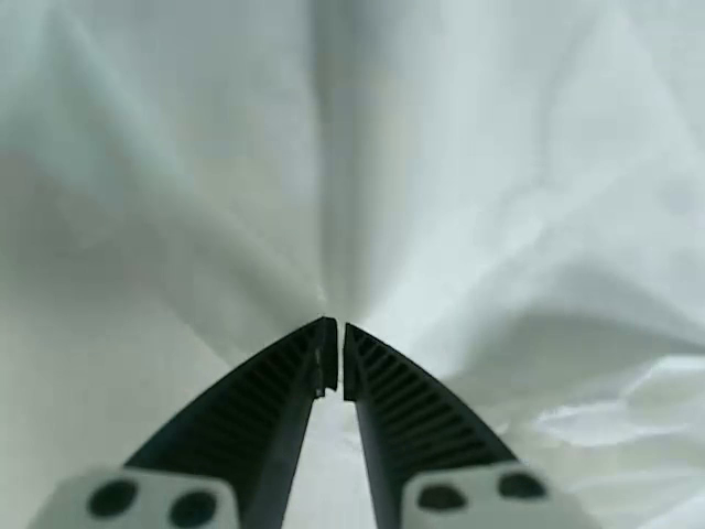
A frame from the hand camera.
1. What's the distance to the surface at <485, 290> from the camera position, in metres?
It's about 0.151 metres away.
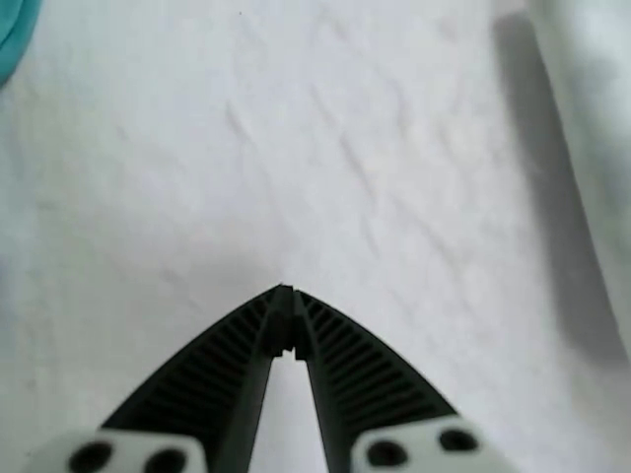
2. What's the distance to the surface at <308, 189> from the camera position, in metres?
It's about 0.147 metres away.
